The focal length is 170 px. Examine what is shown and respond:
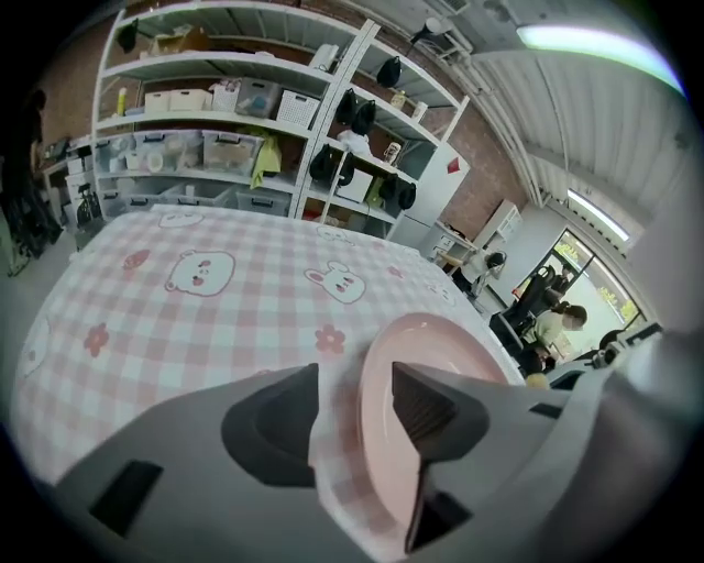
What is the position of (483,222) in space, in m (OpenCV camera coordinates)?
(2.690, -1.210, 2.742)

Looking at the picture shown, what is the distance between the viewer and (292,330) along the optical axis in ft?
0.522

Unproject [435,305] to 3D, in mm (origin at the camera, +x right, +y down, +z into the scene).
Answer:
(167, 46, 308)

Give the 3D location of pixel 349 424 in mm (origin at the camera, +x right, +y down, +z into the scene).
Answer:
(-2, 120, 113)

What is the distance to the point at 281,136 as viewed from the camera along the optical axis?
118.3cm

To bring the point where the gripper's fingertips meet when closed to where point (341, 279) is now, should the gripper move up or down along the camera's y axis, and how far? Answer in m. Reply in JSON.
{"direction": "up", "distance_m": 0.057}

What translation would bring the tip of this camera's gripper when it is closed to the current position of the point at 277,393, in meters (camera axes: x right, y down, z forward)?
(-0.039, -0.007, -0.051)

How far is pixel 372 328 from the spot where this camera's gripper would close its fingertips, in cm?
9.6

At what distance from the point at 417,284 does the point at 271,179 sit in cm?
133.0

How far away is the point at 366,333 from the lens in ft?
0.636

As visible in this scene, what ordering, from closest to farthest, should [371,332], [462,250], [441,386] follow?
[441,386] < [371,332] < [462,250]

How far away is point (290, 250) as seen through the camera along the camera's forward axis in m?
0.254

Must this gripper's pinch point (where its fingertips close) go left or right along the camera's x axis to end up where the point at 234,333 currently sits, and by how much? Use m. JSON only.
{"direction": "left", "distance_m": 0.115}

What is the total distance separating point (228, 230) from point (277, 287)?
147 millimetres

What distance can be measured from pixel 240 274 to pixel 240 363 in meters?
0.109

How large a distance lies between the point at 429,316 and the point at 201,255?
29.4 cm

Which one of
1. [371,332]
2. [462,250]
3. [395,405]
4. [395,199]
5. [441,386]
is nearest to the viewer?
[441,386]

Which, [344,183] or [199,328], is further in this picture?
[344,183]

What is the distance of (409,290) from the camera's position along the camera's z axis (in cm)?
30.7

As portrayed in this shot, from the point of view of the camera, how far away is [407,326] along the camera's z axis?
0.164 m

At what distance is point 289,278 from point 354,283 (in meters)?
0.099

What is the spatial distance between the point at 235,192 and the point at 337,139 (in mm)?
933

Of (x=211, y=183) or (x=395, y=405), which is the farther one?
(x=211, y=183)

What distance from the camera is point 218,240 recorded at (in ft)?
0.662

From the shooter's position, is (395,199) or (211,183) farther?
(395,199)

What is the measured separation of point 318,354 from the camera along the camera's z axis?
15.2 cm

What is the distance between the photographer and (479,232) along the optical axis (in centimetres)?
290.2
